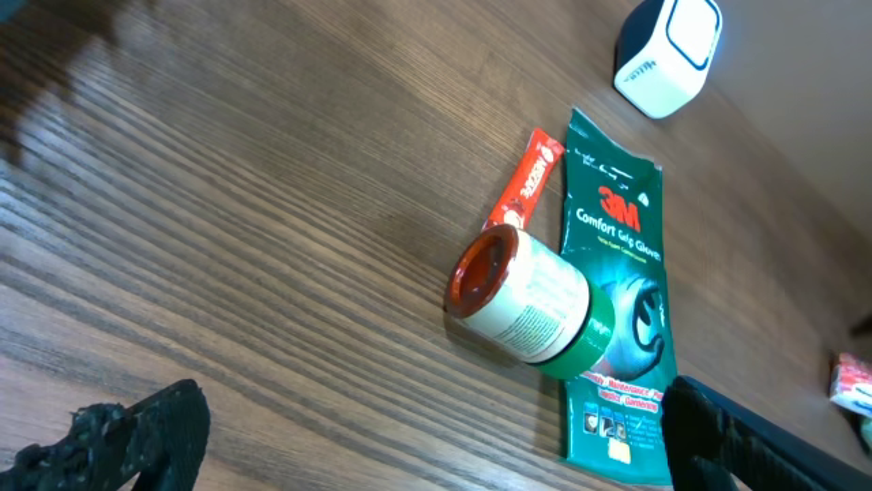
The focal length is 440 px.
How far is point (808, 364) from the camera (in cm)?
54.2
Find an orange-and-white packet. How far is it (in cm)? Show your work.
Location: (515, 205)
Edge pixels: (511, 178), (540, 193)
Span in the image = √((540 - 511)² + (193 - 178)²) = 33 px
True span ≈ 2.7 cm
Distance = focal length · true span / span in the image = 440 · 2.7 / 33 = 36.0 cm
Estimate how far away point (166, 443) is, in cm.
8.0
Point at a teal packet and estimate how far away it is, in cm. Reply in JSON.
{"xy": [613, 206], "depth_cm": 38.9}
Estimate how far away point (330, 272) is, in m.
0.245
